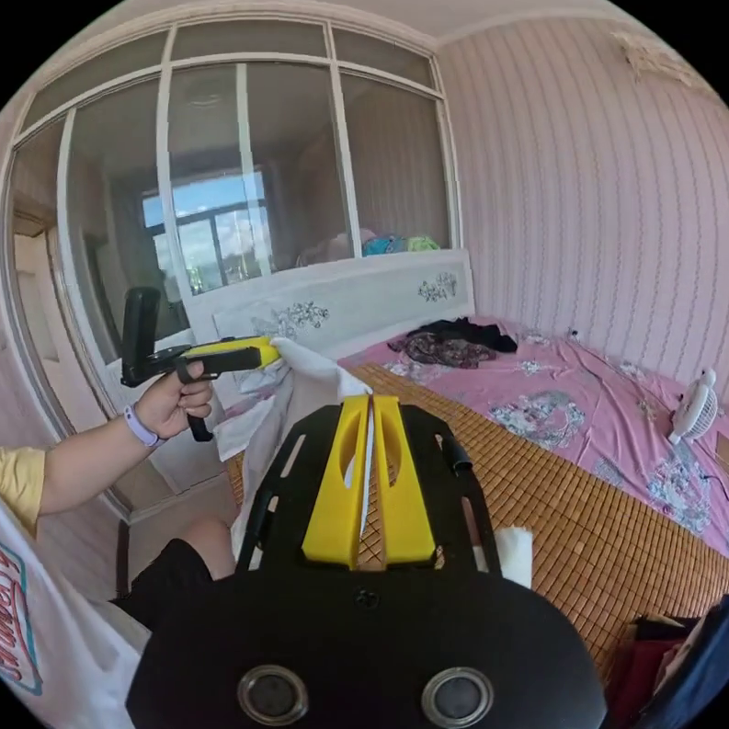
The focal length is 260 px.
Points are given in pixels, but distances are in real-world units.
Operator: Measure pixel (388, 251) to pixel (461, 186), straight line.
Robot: roughly 2.9 ft
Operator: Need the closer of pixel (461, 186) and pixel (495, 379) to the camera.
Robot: pixel (495, 379)
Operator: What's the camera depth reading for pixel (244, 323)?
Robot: roughly 3.9 ft
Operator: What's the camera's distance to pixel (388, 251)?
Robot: roughly 5.4 ft
